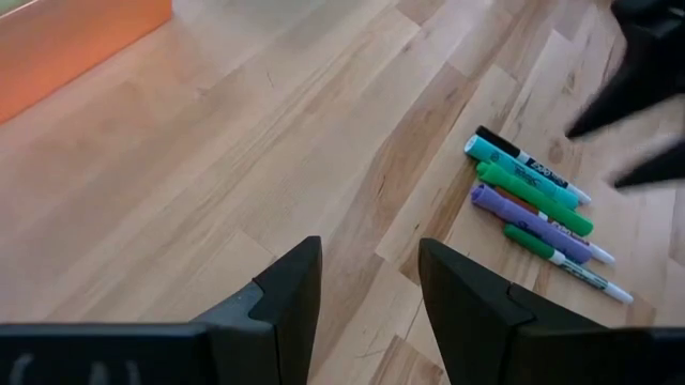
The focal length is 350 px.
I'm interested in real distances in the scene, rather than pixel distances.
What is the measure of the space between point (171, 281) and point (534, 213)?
0.30 metres

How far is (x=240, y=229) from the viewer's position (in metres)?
0.24

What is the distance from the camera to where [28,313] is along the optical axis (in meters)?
0.19

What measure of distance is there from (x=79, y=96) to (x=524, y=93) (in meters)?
0.42

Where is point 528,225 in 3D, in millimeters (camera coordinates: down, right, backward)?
(26, 161, -303)

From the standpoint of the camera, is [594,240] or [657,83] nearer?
[657,83]

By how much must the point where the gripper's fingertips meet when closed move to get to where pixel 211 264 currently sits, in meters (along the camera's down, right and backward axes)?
(0.025, -0.096, -0.114)

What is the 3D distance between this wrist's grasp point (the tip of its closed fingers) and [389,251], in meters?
0.16

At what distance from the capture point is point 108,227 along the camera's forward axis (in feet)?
0.70

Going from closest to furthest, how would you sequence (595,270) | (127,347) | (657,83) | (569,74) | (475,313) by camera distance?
(127,347)
(475,313)
(657,83)
(595,270)
(569,74)

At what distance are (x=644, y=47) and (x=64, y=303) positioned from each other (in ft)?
1.24

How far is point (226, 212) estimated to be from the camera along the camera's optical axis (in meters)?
0.24

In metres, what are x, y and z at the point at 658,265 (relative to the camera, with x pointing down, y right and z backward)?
(0.072, 0.322, -0.351)

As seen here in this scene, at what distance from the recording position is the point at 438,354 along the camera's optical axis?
246mm

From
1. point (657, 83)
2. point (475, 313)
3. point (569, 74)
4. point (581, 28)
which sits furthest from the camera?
point (581, 28)

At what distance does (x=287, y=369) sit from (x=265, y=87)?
262mm

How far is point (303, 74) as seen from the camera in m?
0.31

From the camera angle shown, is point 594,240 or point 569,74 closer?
point 594,240

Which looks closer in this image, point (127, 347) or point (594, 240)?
point (127, 347)

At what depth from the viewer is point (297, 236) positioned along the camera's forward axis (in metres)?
0.25

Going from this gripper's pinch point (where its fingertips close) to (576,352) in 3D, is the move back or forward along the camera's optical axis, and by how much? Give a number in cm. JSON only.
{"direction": "back", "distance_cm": 6.3}

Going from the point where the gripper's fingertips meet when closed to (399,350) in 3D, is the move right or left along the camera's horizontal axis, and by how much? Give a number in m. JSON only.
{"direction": "right", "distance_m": 0.028}

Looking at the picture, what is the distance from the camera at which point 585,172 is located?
1.221ft

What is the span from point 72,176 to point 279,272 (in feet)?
0.70

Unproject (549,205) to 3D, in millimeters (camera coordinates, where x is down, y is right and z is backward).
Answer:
(9, 189, -317)

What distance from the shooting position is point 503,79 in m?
0.39

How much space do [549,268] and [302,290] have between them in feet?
1.00
